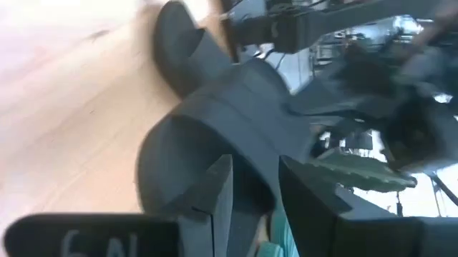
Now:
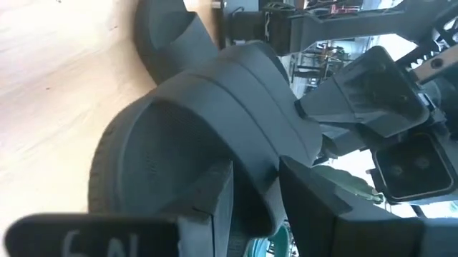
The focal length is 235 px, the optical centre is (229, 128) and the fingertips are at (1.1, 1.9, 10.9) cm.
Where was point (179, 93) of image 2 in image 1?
[192, 110]
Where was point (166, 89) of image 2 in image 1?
[182, 109]
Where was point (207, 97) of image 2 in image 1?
[213, 111]
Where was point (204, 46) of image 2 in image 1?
[217, 57]
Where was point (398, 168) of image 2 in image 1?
[401, 143]
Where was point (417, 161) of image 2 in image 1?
[415, 135]
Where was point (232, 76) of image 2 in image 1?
[232, 91]
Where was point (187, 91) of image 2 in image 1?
[198, 108]
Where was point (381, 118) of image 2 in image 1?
[368, 103]
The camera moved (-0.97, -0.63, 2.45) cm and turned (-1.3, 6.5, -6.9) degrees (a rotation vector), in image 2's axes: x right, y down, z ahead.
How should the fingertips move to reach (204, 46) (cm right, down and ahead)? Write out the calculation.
Match in image 1: (217, 57)
Lens distortion: small
With the camera's turn undone = (217, 57) rotated by (1.3, -6.5, 6.9) degrees = (199, 48)
Parallax in x = 199 − 204 = -5 px, too small to triangulate
Depth by eye ≈ 29.9 cm
Right of the camera ≈ -3.2 cm
Down from the camera ≈ -10.6 cm
From the fingertips = (right, down, depth) − fingertips = (-3.2, -10.6, 29.9) − (1.1, 1.9, 10.9) = (-4.3, -12.5, 19.0) cm
Is that point where the fingertips would close? no
